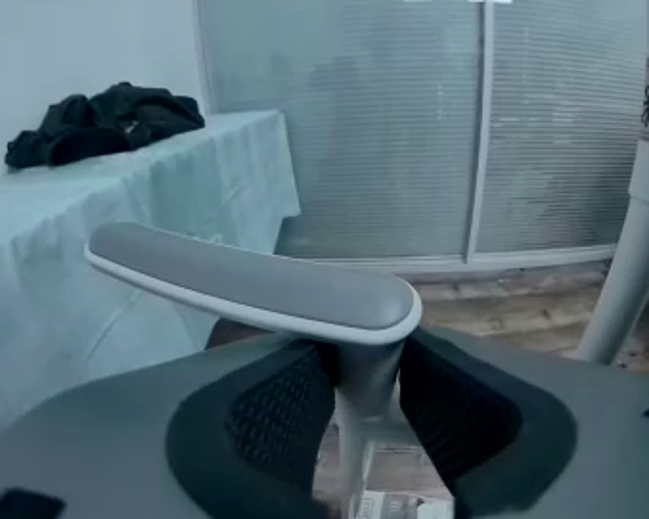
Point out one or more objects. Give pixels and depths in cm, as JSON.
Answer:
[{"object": "dustpan handle", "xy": [257, 274], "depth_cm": 9.2}]

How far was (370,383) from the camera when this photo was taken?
0.337 ft

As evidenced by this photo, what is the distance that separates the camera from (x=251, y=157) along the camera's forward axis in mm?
798

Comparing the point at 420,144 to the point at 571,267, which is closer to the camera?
the point at 420,144

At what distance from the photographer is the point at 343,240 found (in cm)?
129.6

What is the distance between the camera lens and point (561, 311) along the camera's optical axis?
963 mm

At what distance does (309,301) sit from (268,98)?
1103mm

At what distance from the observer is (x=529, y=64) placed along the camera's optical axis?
0.719m

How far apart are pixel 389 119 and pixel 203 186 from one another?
71.3 centimetres

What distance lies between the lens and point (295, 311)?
0.086 metres

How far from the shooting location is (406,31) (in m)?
0.755

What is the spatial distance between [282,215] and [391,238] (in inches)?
19.47

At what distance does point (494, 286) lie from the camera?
1150 millimetres

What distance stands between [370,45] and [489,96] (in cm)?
47.9

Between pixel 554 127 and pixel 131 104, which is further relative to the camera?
pixel 554 127

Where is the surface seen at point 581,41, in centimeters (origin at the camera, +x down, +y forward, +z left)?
(-76.4, 61.1, -95.1)

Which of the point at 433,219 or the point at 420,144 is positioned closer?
the point at 420,144

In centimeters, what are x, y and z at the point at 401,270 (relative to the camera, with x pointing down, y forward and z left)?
(5.9, 130.1, -34.6)
